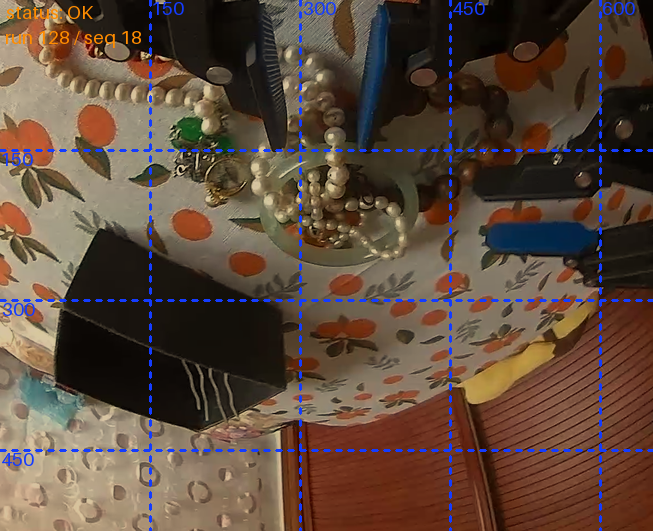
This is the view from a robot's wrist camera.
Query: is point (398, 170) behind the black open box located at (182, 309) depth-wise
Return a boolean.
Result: False
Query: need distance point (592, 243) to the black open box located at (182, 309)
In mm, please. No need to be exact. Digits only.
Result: 212
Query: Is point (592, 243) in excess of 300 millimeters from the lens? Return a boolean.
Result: False
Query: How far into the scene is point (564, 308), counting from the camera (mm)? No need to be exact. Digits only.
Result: 289
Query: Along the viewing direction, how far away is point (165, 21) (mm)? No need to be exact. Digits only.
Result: 57
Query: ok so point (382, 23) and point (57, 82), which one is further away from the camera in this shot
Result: point (57, 82)
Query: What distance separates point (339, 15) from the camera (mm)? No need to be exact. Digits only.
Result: 99
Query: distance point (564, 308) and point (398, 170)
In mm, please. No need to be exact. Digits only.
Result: 281
